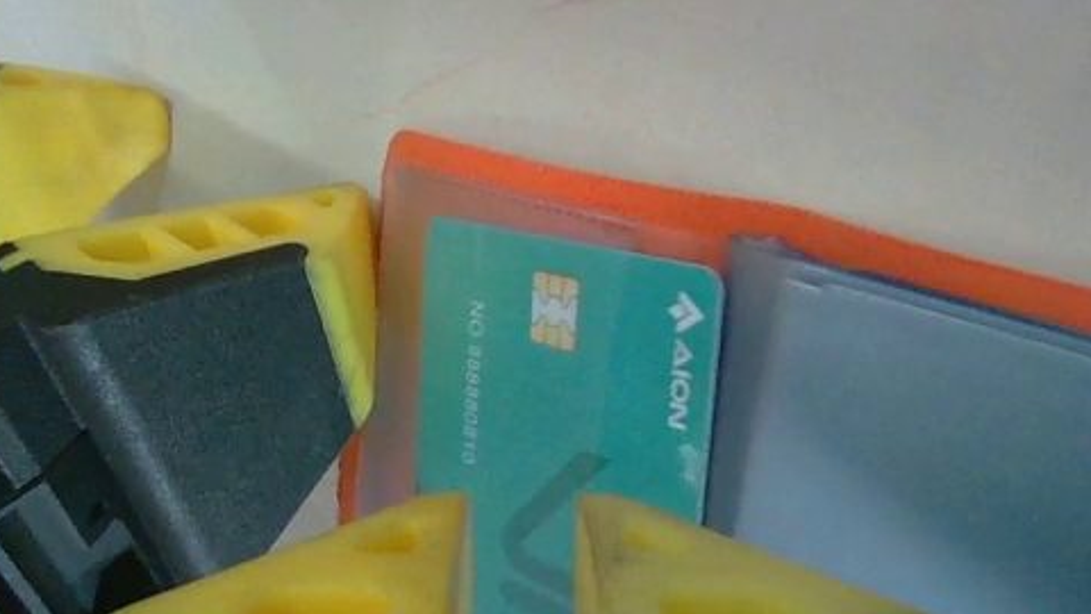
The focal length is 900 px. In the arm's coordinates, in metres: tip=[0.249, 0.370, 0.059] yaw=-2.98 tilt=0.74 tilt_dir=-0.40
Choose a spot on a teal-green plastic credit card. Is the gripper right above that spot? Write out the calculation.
Teal-green plastic credit card: at (560, 376)
Where the gripper would land: (702, 431)
Error right in the image ≈ -0.026 m
Error up in the image ≈ 0.003 m
Image right, in the arm's axes = (cos(yaw), sin(yaw)) = (cos(-2.98), sin(-2.98)) = (-0.987, -0.161)
Image up, in the arm's axes = (-sin(yaw), cos(yaw)) = (0.161, -0.987)
Move = error right * image right + error up * image up = -0.026 * (-0.987, -0.161) + 0.003 * (0.161, -0.987) = (0.026, 0.001) m
Target = tip + move = (0.249, 0.370) + (0.026, 0.001) = (0.275, 0.371) m
Length of the move = sqrt(0.026^2 + 0.001^2) = 0.026 m
Lined up (within 0.02 m)? 0.026 >= 0.02, so no
